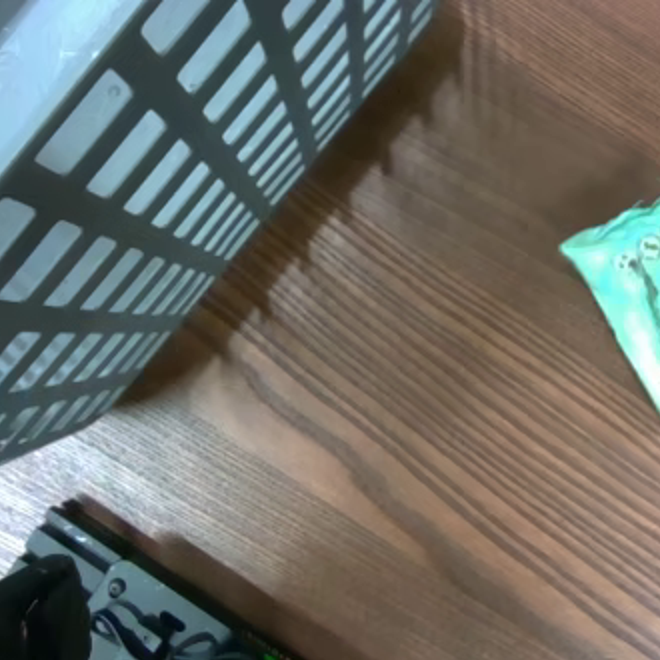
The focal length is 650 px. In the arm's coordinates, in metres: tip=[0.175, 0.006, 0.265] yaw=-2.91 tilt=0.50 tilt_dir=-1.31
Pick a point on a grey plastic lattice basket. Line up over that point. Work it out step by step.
Grey plastic lattice basket: at (3, 257)
Where the gripper would land: (408, 440)
Gap right in the picture ≈ -0.094 m
Gap up in the picture ≈ 0.060 m
Picture right, in the arm's axes = (cos(yaw), sin(yaw)) = (cos(-2.91), sin(-2.91)) = (-0.973, -0.230)
Picture up, in the arm's axes = (-sin(yaw), cos(yaw)) = (0.230, -0.973)
Move = gap right × picture right + gap up × picture up = -0.094 × (-0.973, -0.230) + 0.060 × (0.230, -0.973) = (0.105, -0.037) m
New position = tip + move = (0.175, 0.006) + (0.105, -0.037) = (0.280, -0.031) m
Distance to move = √(0.105² + (-0.037)²) = 0.111 m
Already lined up (within 0.02 m)? 0.111 ≥ 0.02, so no
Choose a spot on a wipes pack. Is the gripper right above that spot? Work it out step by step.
Wipes pack: at (651, 261)
Where the gripper would land: (408, 440)
Gap right in the picture ≈ 0.129 m
Gap up in the picture ≈ 0.098 m
Picture right, in the arm's axes = (cos(yaw), sin(yaw)) = (cos(-2.91), sin(-2.91)) = (-0.973, -0.230)
Picture up, in the arm's axes = (-sin(yaw), cos(yaw)) = (0.230, -0.973)
Move = gap right × picture right + gap up × picture up = 0.129 × (-0.973, -0.230) + 0.098 × (0.230, -0.973) = (-0.103, -0.125) m
New position = tip + move = (0.175, 0.006) + (-0.103, -0.125) = (0.072, -0.119) m
Distance to move = √((-0.103)² + (-0.125)²) = 0.162 m
Lined up (within 0.02 m)? 0.162 ≥ 0.02, so no
